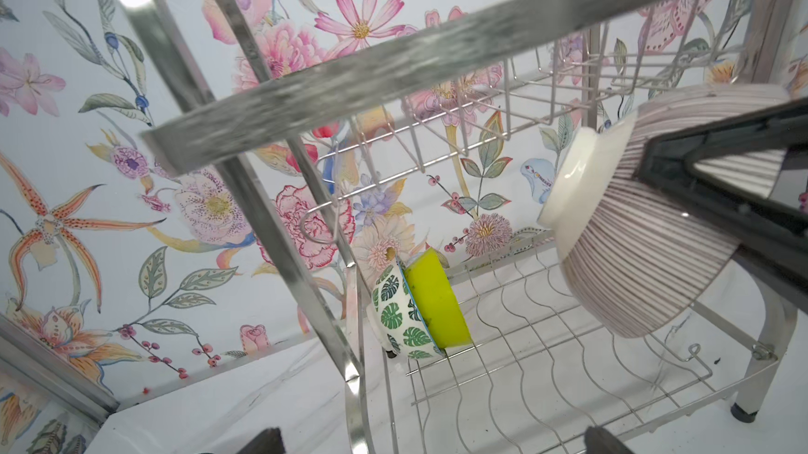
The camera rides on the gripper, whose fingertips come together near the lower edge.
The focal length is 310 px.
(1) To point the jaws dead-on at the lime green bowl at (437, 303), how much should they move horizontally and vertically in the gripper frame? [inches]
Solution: 0.2 in right; 3.0 in down
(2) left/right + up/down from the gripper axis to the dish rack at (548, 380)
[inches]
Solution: 5.3 in right; 7.1 in down
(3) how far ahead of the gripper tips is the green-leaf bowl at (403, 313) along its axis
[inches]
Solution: 7.5 in
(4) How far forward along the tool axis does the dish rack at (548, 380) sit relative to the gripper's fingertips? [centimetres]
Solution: 20.6 cm
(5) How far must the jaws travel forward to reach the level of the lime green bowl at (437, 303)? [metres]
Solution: 0.200 m
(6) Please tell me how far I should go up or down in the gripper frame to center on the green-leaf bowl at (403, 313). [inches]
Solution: 3.2 in down
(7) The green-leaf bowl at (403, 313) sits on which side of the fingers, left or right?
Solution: Left
